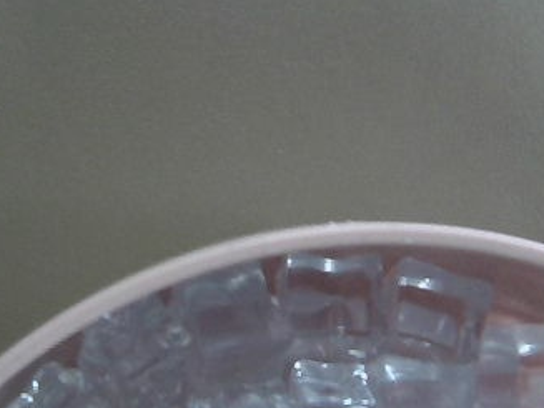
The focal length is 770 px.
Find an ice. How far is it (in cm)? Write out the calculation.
Position in the image: (438, 307)
Edge pixels: (382, 299), (479, 326)
Apparent span = √((479 - 382)² + (326 - 299)²) = 101 px
Physical span ≈ 2.4 cm
Distance from the camera = focal length · physical span / apparent span = 770 · 2.4 / 101 = 18.3 cm
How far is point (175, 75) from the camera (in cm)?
22.0
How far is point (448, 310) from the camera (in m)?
0.184
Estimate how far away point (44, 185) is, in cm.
22.2
